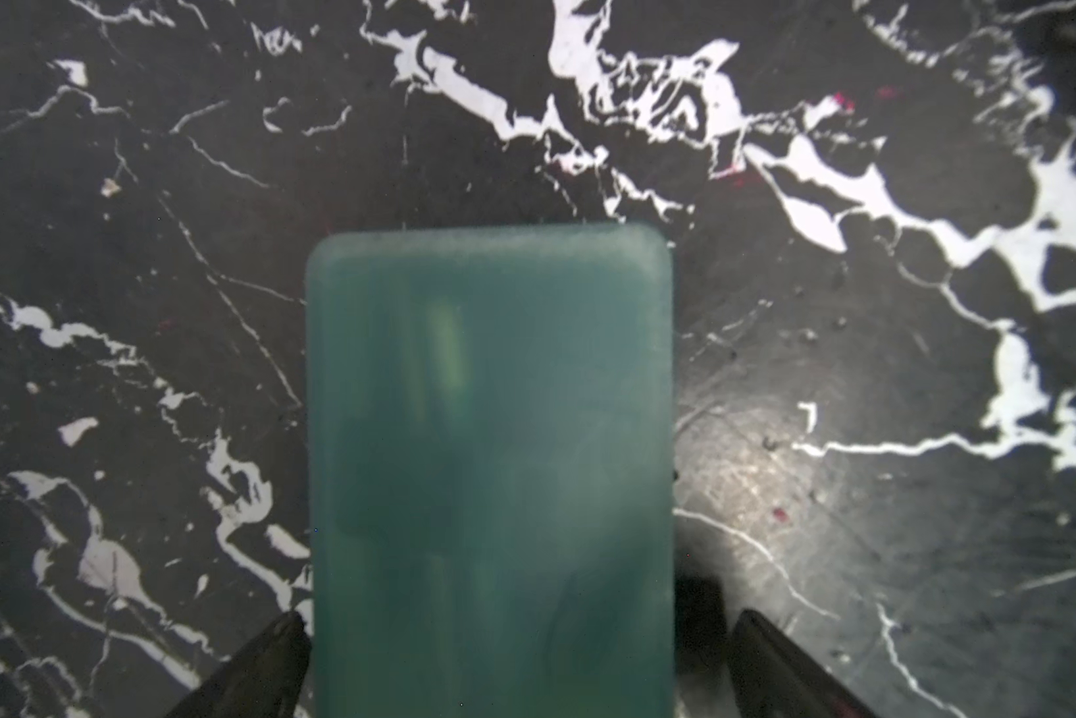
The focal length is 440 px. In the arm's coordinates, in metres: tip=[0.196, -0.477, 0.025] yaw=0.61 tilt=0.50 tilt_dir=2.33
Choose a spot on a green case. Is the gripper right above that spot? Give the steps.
Green case: at (490, 344)
Where the gripper would land: (523, 634)
Offset right in the image ≈ -0.003 m
Offset up in the image ≈ 0.056 m
Image right, in the arm's axes = (cos(yaw), sin(yaw)) = (cos(0.61), sin(0.61)) = (0.820, 0.573)
Image up, in the arm's axes = (-sin(yaw), cos(yaw)) = (-0.573, 0.820)
Move = offset right × image right + offset up × image up = -0.003 × (0.820, 0.573) + 0.056 × (-0.573, 0.820) = (-0.035, 0.044) m
Target = tip + move = (0.196, -0.477) + (-0.035, 0.044) = (0.161, -0.433) m
Length of the move = √((-0.035)² + 0.044²) = 0.056 m
Lined up (within 0.02 m)? 0.056 ≥ 0.02, so no
